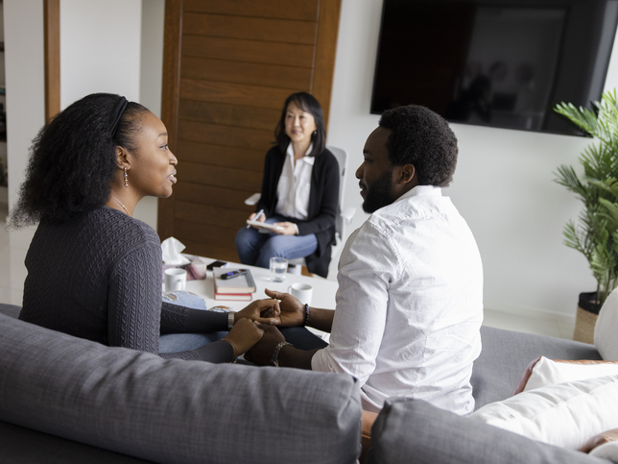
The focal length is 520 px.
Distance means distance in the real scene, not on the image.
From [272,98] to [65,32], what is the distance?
4.60ft

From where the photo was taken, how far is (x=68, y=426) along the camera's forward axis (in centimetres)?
76

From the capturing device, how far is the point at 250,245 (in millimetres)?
2969

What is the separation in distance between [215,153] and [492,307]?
7.35ft

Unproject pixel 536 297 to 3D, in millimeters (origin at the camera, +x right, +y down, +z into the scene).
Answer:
(1489, 426, 3378)

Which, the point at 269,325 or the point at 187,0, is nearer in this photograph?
the point at 269,325

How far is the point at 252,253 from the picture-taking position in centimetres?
298

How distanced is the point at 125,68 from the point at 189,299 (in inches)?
100.0

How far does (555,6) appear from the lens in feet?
9.83

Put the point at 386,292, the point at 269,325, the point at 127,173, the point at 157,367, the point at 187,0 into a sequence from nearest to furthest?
the point at 157,367
the point at 386,292
the point at 127,173
the point at 269,325
the point at 187,0

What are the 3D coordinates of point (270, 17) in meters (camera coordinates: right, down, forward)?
(-0.26, -1.44, 3.48)

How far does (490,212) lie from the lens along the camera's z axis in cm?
335

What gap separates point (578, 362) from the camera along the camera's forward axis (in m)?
1.18

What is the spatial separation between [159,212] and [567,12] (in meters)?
3.11

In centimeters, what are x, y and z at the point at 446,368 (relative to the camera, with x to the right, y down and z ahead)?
(32, 32, 122)

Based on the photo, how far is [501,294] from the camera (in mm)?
3449

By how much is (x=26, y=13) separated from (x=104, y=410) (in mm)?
3451

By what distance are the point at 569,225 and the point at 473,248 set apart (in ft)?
7.13

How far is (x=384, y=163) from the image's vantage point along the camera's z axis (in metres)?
1.34

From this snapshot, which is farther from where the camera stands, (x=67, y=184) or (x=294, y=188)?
(x=294, y=188)

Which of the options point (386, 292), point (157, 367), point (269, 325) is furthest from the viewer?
point (269, 325)

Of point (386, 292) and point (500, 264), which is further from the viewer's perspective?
point (500, 264)

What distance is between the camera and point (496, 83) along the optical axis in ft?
10.4
